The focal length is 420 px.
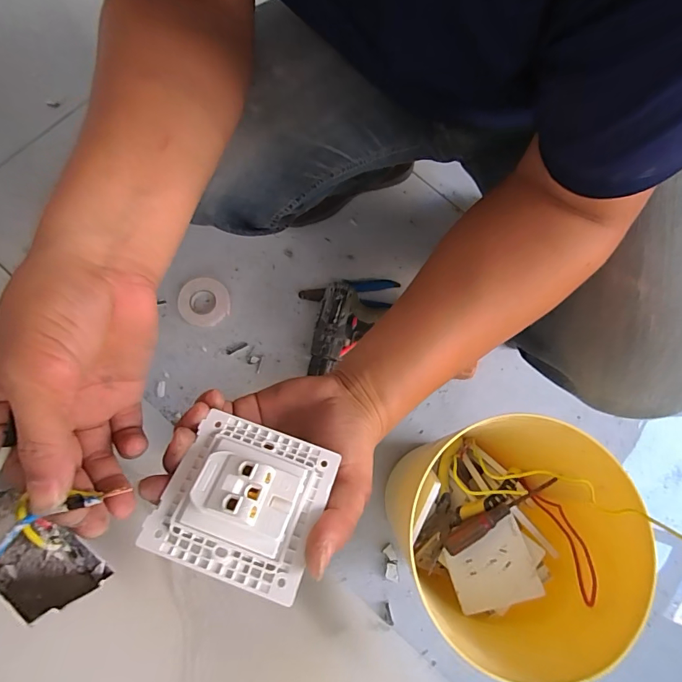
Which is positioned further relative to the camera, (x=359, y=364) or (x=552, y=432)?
(x=552, y=432)

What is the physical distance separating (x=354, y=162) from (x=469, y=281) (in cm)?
22.9

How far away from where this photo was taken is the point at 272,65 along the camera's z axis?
1.183 feet

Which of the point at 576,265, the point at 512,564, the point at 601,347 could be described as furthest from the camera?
the point at 512,564

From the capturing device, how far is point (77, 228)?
216mm

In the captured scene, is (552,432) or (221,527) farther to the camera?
(552,432)

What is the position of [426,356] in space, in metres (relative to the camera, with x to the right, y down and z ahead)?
(0.062, 0.011, 0.299)

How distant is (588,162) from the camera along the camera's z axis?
229 mm

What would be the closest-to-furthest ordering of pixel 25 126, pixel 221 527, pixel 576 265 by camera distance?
pixel 221 527, pixel 576 265, pixel 25 126

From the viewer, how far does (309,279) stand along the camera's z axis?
2.359ft

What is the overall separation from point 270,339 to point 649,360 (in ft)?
1.70

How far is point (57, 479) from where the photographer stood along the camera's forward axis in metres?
0.19

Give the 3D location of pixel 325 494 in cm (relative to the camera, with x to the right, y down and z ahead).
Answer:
(-0.9, 8.9, 24.3)

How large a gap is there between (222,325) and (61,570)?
0.48 m

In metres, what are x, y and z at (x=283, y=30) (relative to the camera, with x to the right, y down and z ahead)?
(-0.050, -0.268, 0.360)

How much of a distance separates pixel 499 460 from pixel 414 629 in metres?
0.30

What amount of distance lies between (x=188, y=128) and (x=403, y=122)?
0.28m

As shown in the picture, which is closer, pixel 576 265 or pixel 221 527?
pixel 221 527

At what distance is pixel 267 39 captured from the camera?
353 mm

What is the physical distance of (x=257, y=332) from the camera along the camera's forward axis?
2.273 feet

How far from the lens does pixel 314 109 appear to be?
0.39m

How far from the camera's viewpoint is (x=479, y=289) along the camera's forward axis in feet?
0.95

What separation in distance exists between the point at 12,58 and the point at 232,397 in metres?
2.08
